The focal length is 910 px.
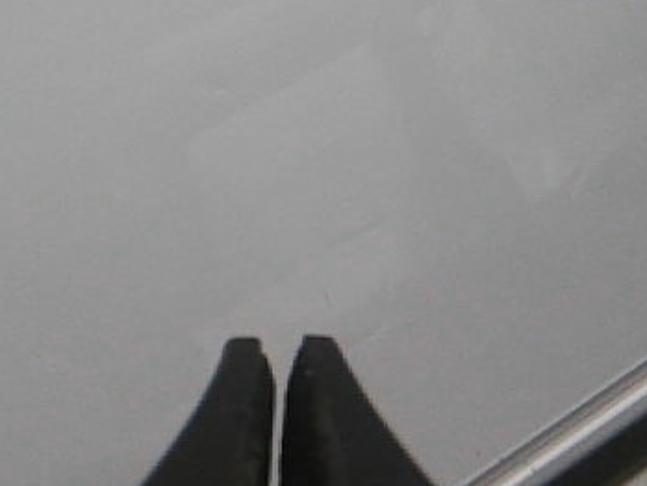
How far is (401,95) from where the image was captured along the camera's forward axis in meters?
0.30

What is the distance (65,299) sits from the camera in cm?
28.0

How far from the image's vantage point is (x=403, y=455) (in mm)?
89

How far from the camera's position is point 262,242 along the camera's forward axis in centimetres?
29.6

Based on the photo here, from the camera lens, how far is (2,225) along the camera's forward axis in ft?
0.87

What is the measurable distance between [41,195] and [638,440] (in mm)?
254

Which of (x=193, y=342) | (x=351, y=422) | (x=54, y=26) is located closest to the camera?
(x=351, y=422)

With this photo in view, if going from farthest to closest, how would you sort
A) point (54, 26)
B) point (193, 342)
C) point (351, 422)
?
point (193, 342) > point (54, 26) > point (351, 422)

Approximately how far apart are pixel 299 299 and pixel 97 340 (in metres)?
0.07

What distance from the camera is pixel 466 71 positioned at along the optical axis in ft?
0.99

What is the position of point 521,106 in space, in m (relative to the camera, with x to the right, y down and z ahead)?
(0.068, -0.047, 0.313)

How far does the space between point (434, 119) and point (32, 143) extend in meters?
0.13

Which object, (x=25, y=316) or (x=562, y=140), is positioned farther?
(x=562, y=140)

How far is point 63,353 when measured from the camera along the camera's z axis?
285 mm

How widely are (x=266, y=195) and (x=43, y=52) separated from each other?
8.2cm

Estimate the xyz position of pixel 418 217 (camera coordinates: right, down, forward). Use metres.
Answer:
(0.032, -0.009, 0.312)

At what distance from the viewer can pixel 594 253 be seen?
34.1 centimetres

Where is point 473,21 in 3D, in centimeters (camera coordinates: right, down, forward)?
(5.0, -7.3, 29.8)

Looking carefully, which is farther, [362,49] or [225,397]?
[362,49]

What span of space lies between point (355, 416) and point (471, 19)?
0.746ft

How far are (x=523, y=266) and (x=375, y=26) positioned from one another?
0.341ft

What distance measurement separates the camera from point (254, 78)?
0.916 ft

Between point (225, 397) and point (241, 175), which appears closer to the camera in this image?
point (225, 397)
